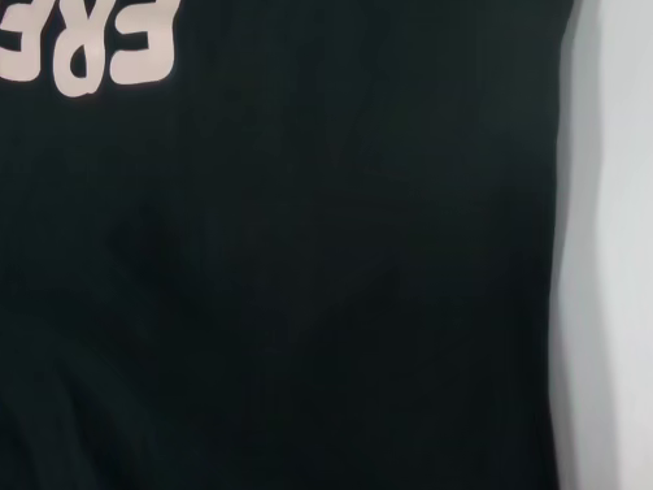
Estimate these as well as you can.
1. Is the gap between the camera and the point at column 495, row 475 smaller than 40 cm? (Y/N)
Y
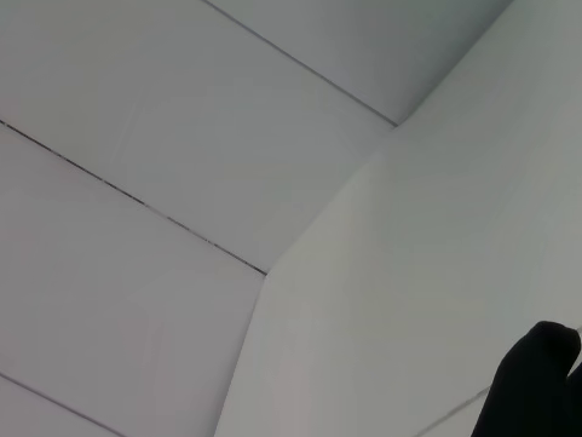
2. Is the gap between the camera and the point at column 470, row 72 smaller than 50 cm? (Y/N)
N
